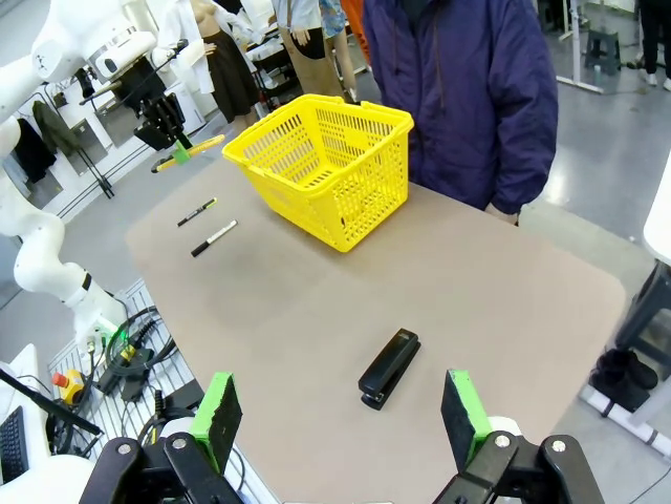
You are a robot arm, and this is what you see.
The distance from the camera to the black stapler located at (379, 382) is 489 mm.
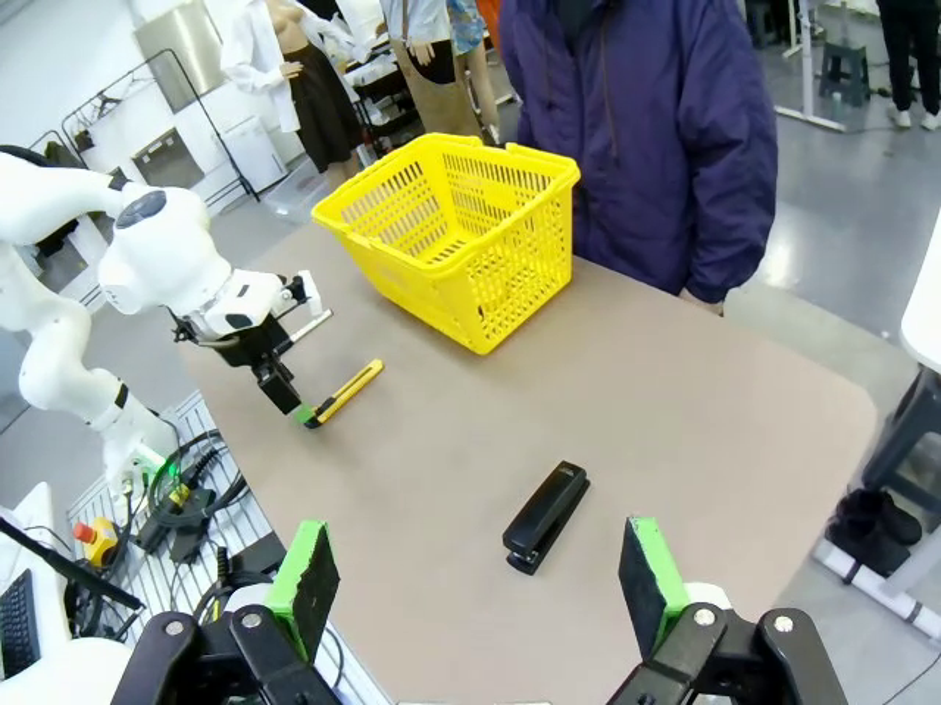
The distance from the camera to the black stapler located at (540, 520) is 500 mm.
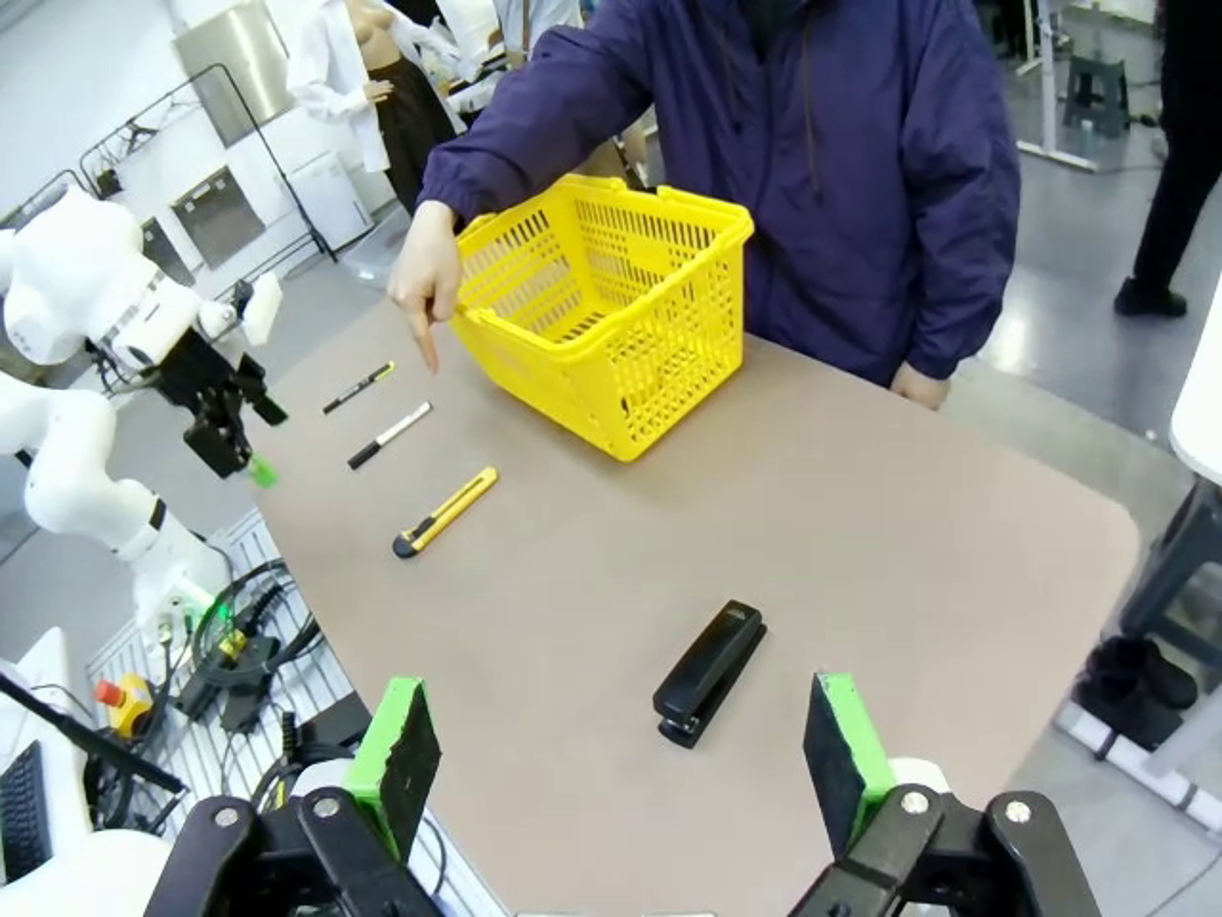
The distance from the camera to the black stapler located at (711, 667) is 503 mm.
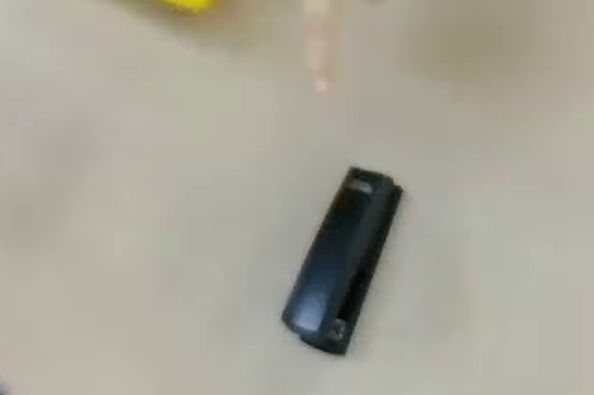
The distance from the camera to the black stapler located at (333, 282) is 396 mm.
